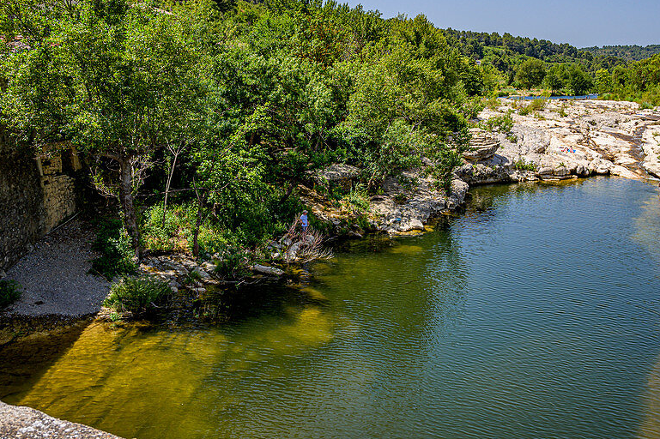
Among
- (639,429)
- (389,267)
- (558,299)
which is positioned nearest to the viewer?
(639,429)

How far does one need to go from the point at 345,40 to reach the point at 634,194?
110 feet

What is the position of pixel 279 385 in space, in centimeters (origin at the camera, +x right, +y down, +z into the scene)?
(-174, 580, 1827)

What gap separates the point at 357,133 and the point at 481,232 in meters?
11.2

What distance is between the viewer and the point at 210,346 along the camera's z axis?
20.6 metres

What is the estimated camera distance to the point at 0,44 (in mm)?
21378

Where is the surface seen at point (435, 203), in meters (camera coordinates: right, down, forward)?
(8.40, -1.27, 40.39)

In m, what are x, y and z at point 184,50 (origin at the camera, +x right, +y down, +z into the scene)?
(-6.37, -7.50, 23.23)

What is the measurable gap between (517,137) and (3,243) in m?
56.7

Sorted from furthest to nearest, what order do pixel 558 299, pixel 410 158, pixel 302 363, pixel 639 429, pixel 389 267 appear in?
pixel 410 158 → pixel 389 267 → pixel 558 299 → pixel 302 363 → pixel 639 429

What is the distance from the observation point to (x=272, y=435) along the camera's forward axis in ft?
51.6

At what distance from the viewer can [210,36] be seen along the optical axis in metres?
32.0

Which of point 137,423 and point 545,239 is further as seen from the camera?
point 545,239

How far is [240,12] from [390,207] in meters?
39.7

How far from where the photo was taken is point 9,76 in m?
20.9

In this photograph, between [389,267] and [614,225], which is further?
[614,225]

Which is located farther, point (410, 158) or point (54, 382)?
point (410, 158)

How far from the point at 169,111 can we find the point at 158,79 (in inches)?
58.7

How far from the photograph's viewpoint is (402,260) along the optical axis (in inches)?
1197

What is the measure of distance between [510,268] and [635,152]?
41.9 m

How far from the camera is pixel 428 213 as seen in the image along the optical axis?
127ft

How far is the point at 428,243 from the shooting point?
1324 inches

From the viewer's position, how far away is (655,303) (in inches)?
959
